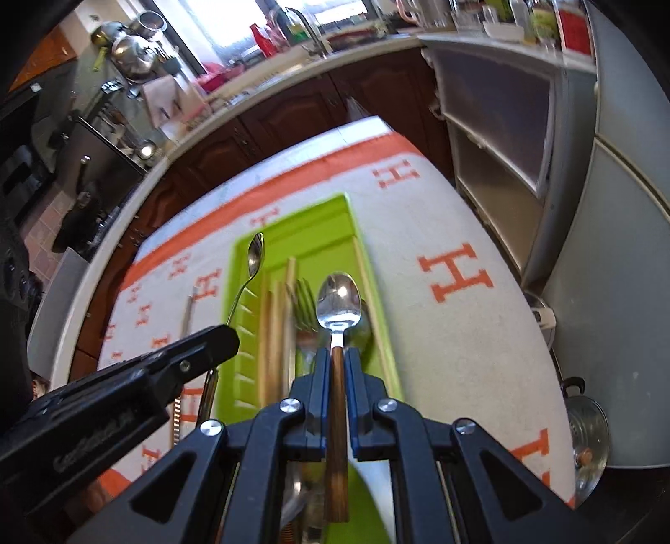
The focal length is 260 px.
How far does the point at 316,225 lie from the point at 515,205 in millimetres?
664

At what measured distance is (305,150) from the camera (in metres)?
0.407

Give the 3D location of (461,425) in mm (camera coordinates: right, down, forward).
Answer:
(40, 44, 67)

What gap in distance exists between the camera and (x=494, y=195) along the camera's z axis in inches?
27.22

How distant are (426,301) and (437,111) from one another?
3.204 ft

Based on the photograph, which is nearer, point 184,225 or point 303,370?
point 303,370

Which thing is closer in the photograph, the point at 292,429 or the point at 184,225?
the point at 292,429

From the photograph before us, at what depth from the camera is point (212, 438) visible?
0.201 ft

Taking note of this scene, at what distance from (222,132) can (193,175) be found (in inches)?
9.40

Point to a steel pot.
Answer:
[586, 435]

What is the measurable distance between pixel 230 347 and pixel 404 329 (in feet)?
0.374

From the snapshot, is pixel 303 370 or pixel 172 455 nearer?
pixel 172 455

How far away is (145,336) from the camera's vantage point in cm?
30.6

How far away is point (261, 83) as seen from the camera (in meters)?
1.001

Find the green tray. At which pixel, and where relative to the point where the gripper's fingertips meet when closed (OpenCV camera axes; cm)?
(309,234), offset (-2.6, -8.6, 10.3)

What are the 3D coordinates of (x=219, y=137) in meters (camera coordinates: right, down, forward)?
(-0.447, -0.580, 0.780)

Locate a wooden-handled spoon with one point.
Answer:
(339,301)

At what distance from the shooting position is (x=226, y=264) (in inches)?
11.83

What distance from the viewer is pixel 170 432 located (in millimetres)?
199

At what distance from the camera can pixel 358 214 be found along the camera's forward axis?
25.3 cm
